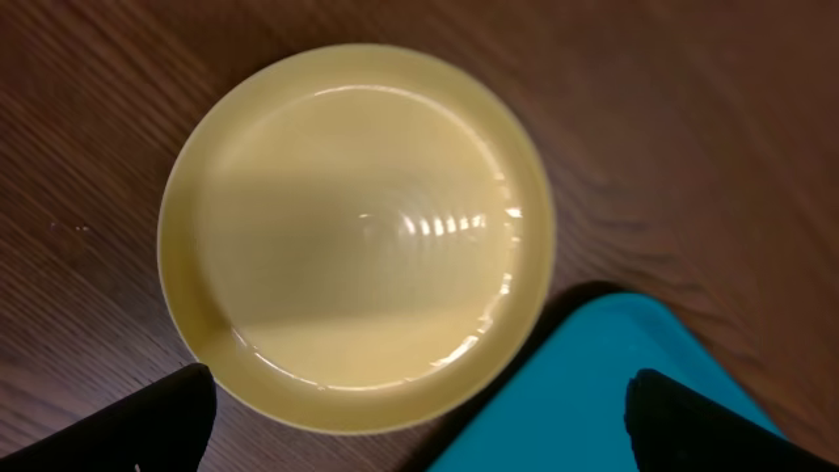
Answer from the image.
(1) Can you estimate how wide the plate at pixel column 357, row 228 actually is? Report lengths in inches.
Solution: 7.2 in
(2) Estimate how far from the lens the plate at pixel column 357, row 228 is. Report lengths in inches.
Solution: 8.8 in
